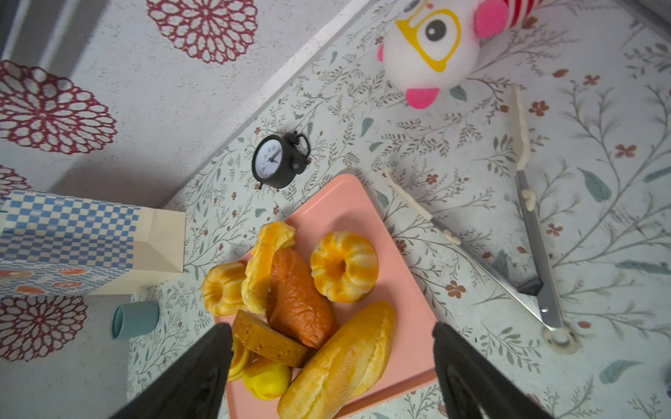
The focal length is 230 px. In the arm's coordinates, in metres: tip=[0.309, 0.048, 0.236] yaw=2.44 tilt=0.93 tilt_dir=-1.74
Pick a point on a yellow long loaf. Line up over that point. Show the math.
Yellow long loaf: pixel (348, 365)
Spot straight below the gripper: (437, 299)
Gap right in the image: about -0.087 m
Gap up in the image: about -0.063 m
Image right, in the arm's axes = (cos(yaw), sin(yaw)) = (cos(2.44), sin(2.44)) = (-0.764, 0.645)
Image up, in the arm's axes = (-sin(yaw), cos(yaw)) = (-0.645, -0.764)
Move = gap right * image right + gap up * image up = -0.087 * (-0.764, 0.645) + (-0.063) * (-0.645, -0.764) = (0.107, -0.008) m
Goal = tip + move = (0.309, 0.048) + (0.107, -0.008) = (0.416, 0.040) m
Distance to move = sqrt(0.107^2 + (-0.008)^2) = 0.107 m
Lined up before the move (within 0.02 m)? 0.107 >= 0.02, so no
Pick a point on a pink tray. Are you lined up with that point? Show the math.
Pink tray: pixel (339, 208)
Spot straight below the gripper: (437, 299)
Gap right in the image: about -0.126 m
Gap up in the image: about 0.120 m
Image right, in the arm's axes = (cos(yaw), sin(yaw)) = (cos(2.44), sin(2.44)) = (-0.764, 0.645)
Image up, in the arm's axes = (-sin(yaw), cos(yaw)) = (-0.645, -0.764)
Move = gap right * image right + gap up * image up = -0.126 * (-0.764, 0.645) + 0.120 * (-0.645, -0.764) = (0.019, -0.173) m
Goal = tip + move = (0.309, 0.048) + (0.019, -0.173) = (0.328, -0.125) m
Distance to move = sqrt(0.019^2 + (-0.173)^2) = 0.174 m
Lined up (within 0.02 m)? 0.174 >= 0.02, so no
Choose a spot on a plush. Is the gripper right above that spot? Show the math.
Plush: pixel (430, 50)
Spot straight below the gripper: (437, 299)
Gap right in the image: about 0.038 m (measured in the arm's xy plane; from this camera angle, the point appears left of the landing spot)
Gap up in the image: about 0.244 m
Image right, in the arm's axes = (cos(yaw), sin(yaw)) = (cos(2.44), sin(2.44)) = (-0.764, 0.645)
Image up, in the arm's axes = (-sin(yaw), cos(yaw)) = (-0.645, -0.764)
Move = gap right * image right + gap up * image up = 0.038 * (-0.764, 0.645) + 0.244 * (-0.645, -0.764) = (-0.186, -0.162) m
Goal = tip + move = (0.309, 0.048) + (-0.186, -0.162) = (0.123, -0.114) m
Distance to move = sqrt((-0.186)^2 + (-0.162)^2) = 0.247 m
Lined up (within 0.02 m)? 0.247 >= 0.02, so no
